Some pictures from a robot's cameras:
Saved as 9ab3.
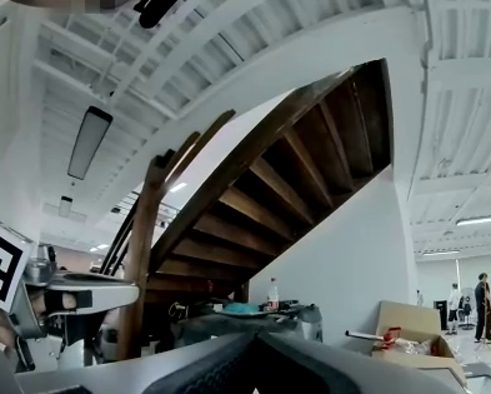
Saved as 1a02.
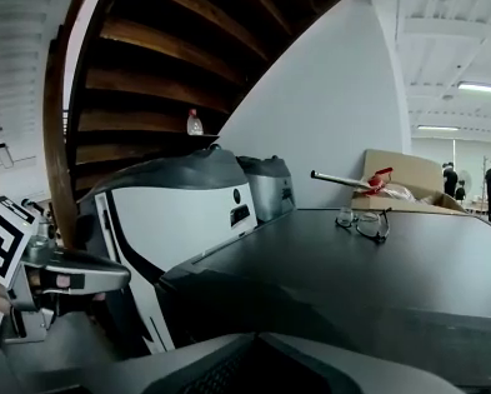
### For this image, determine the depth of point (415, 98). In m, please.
3.06

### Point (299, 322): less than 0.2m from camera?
Yes.

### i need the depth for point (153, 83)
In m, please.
1.13

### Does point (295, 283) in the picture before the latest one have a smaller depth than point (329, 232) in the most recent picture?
No.

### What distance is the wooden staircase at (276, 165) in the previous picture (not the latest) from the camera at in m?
1.39

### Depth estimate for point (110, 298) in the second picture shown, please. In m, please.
0.62

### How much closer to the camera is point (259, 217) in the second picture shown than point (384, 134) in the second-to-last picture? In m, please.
0.37

